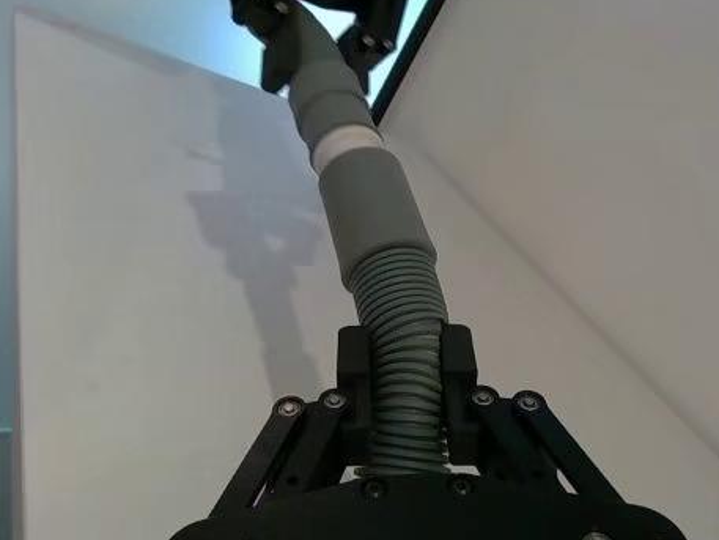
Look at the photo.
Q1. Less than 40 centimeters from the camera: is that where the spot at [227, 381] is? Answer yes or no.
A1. Yes

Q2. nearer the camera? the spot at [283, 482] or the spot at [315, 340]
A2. The spot at [283, 482]

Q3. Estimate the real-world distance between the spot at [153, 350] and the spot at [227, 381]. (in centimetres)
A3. 4.1 centimeters

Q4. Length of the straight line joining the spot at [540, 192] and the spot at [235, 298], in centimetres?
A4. 47.1 centimeters

